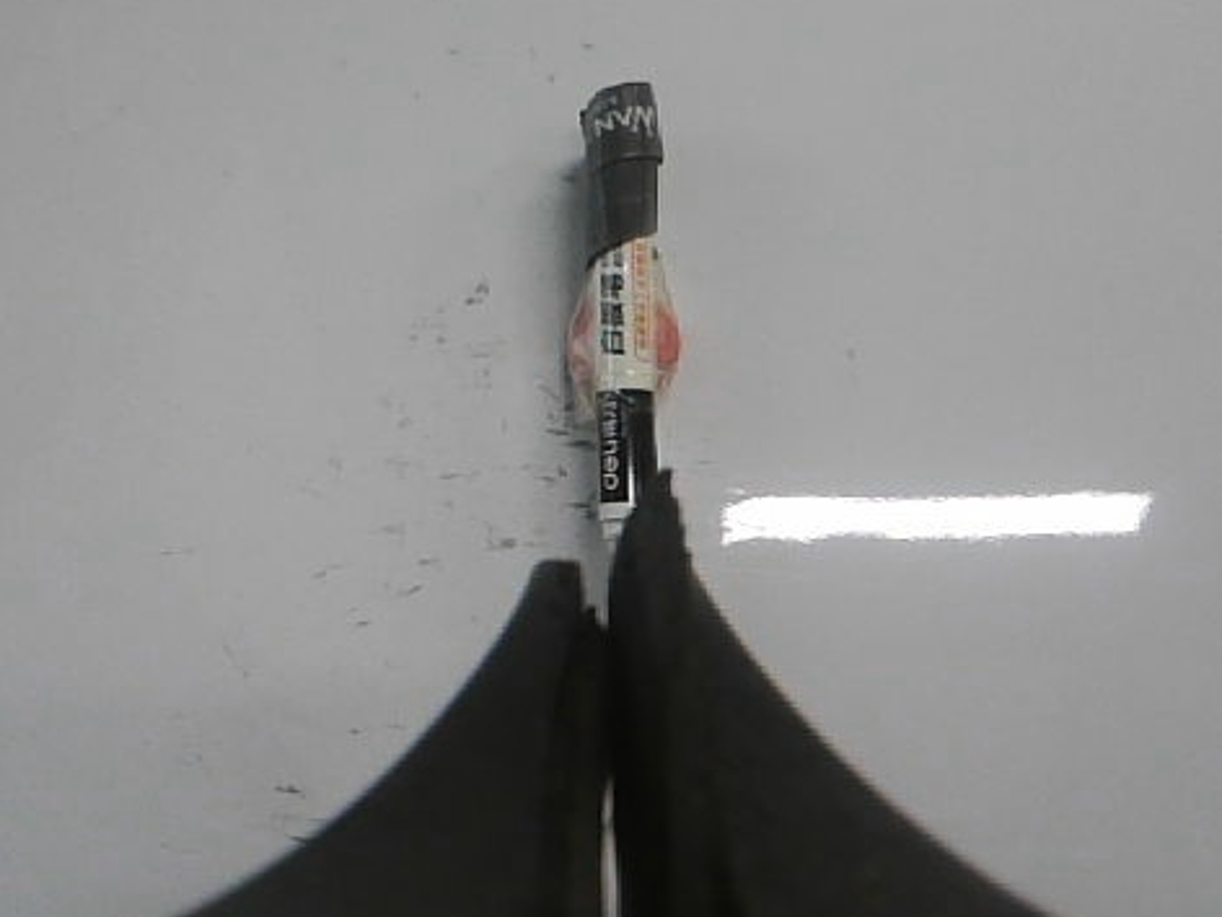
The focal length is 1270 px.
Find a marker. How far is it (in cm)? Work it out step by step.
Position in the image: (625, 327)
Opposite edges: (578, 310), (671, 310)
Span in the image = 671 - 578 = 93 px
Real span ≈ 2.4 cm
Depth = focal length * real span / span in the image = 1270 * 2.4 / 93 = 32.8 cm
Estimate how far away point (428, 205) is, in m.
0.35
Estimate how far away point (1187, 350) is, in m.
0.34
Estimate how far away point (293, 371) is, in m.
0.34
